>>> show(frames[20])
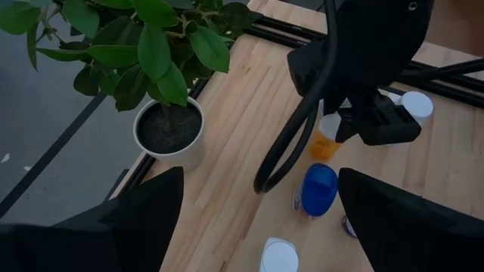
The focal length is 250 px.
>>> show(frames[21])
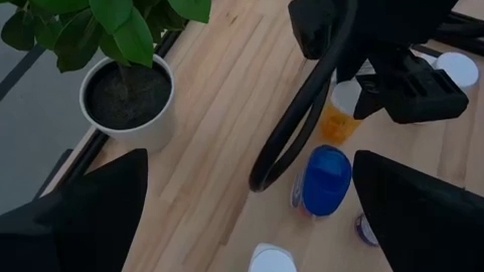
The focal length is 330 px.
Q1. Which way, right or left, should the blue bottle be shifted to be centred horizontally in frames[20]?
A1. Left.

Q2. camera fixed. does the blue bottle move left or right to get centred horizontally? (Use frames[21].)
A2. Left.

